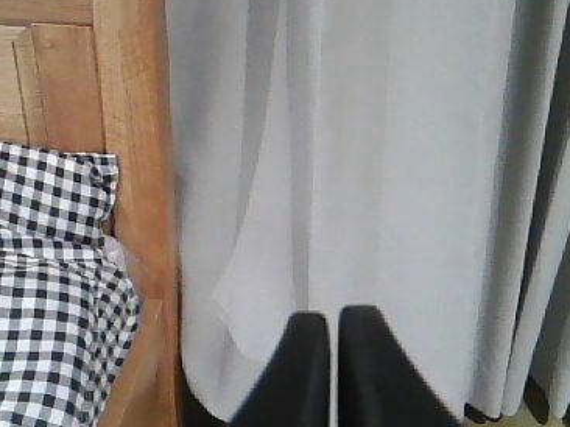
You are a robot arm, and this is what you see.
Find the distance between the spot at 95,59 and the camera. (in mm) approximately 825mm
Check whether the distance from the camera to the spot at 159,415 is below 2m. yes
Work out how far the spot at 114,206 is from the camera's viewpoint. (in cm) approximately 90.9cm
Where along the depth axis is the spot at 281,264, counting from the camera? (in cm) approximately 101.3cm
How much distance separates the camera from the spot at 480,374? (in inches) approximately 50.2in
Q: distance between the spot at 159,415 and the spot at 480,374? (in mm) approximately 533mm
